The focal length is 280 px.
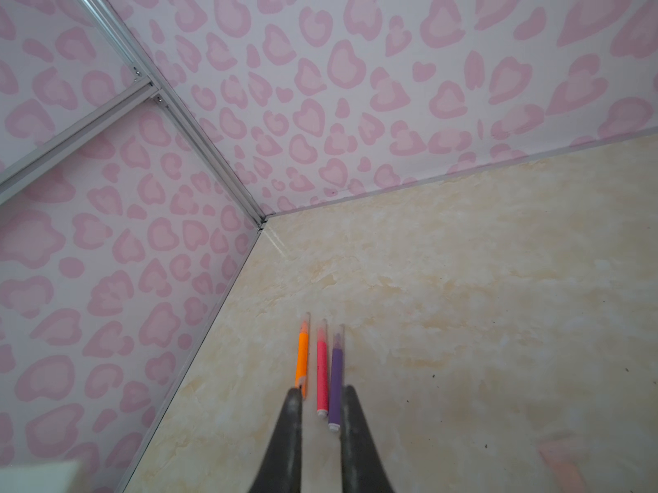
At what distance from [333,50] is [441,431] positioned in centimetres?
55.5

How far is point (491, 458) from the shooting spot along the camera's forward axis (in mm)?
273

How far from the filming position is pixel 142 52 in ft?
1.865

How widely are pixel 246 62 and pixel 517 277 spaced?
583 mm

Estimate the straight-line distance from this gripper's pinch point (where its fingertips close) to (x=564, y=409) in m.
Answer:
0.307

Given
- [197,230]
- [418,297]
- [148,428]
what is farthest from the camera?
[197,230]

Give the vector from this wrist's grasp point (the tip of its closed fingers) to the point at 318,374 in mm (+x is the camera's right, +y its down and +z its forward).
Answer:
(-11, 121, 301)

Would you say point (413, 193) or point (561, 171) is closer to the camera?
point (561, 171)

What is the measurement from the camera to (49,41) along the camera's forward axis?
46.4 centimetres

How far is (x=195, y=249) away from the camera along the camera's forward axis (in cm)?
67.5

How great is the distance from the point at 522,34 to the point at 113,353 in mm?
847

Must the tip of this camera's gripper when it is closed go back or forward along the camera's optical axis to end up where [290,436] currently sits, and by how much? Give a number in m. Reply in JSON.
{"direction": "back", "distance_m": 0.023}

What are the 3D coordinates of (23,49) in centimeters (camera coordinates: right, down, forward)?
(-50.7, -30.7, 43.6)

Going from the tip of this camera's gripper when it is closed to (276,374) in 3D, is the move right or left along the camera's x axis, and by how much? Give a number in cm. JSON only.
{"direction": "left", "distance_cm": 8.1}

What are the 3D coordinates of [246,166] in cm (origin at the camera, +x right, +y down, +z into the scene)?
(-22.3, -20.0, 72.6)

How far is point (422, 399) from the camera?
33.0 centimetres

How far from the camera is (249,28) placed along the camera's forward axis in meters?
0.496

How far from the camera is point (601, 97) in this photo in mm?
440

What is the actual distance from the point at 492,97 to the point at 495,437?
1.535 feet

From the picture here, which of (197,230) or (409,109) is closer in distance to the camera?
(409,109)

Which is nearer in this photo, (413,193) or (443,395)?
(443,395)

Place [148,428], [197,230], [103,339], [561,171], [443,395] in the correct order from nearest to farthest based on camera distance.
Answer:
1. [443,395]
2. [561,171]
3. [103,339]
4. [148,428]
5. [197,230]

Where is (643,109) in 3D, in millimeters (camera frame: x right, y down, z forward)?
(470, -194, 435)

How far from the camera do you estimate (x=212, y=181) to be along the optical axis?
2.397 feet

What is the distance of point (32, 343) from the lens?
418mm

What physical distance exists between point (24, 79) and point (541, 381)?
2.733 ft

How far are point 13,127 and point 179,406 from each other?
0.512m
